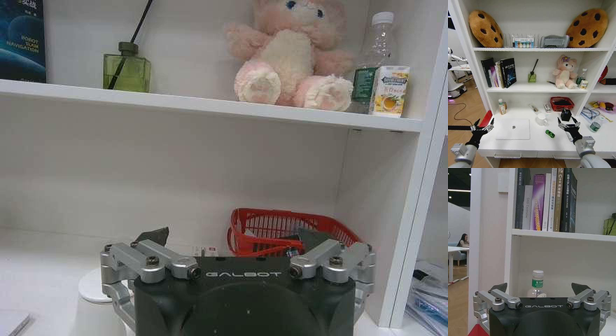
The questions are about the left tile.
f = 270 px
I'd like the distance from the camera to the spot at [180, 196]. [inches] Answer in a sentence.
The distance between the lens and the spot at [180, 196] is 26 inches.
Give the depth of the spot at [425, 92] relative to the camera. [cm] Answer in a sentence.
Looking through the camera, the spot at [425, 92] is about 40 centimeters away.
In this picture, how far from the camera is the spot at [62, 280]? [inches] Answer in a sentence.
In this image, the depth of the spot at [62, 280] is roughly 20 inches.
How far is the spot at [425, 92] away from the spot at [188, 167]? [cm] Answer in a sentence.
Going straight from the spot at [425, 92] to the spot at [188, 167] covers 47 centimeters.
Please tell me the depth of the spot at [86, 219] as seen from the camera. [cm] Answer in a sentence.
The distance from the camera to the spot at [86, 219] is 68 centimeters.
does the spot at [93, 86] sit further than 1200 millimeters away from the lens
no
